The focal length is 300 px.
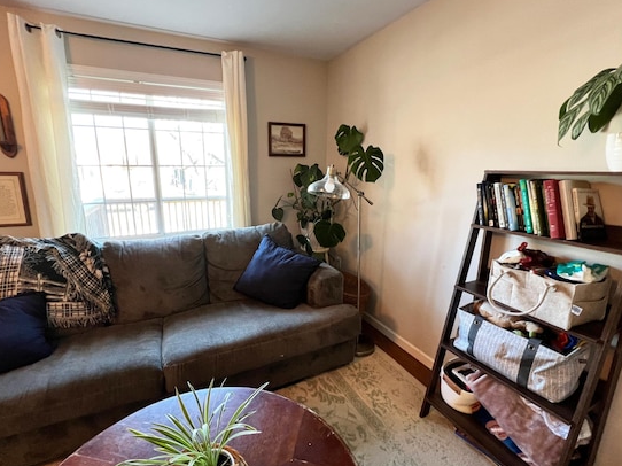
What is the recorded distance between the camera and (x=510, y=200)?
1390mm

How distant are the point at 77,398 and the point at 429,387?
5.74 feet

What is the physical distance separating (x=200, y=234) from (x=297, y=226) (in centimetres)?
107

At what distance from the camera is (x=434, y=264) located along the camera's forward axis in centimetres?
207

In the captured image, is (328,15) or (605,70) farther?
(328,15)

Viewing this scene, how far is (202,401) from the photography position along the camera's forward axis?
116 cm

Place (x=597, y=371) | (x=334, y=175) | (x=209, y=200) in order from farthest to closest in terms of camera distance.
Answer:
(x=209, y=200) → (x=334, y=175) → (x=597, y=371)

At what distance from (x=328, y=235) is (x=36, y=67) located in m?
2.32

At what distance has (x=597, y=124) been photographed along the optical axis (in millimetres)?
1205

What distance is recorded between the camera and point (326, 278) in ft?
6.77

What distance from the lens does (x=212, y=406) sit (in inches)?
43.8

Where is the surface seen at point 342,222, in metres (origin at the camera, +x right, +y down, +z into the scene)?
(0.31, -0.11, 3.01)

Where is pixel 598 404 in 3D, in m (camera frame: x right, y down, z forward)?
(1.18, 0.70, 1.28)

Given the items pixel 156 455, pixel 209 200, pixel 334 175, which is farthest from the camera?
pixel 209 200

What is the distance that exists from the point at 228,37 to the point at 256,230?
156 cm

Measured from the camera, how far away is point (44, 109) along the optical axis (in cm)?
201

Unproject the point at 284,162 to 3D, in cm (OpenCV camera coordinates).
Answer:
(-27, -68, 293)

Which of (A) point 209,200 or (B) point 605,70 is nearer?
(B) point 605,70

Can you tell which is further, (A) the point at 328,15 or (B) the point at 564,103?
(A) the point at 328,15

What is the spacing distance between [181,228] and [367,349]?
1.87 meters

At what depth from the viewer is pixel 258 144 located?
2791 mm

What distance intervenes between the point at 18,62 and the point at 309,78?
7.07 feet

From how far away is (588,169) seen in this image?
130 centimetres
